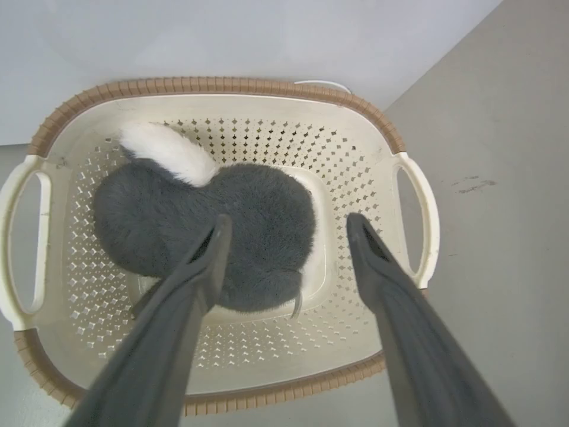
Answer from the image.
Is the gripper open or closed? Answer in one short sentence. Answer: The gripper is open.
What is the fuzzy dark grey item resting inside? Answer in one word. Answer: Basket
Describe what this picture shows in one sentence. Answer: A robot gripper is held above a cream plastic basket with a brown rim and two handles, which holds a fuzzy dark grey item with a white part.
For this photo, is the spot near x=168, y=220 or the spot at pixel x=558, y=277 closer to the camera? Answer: The spot near x=168, y=220.
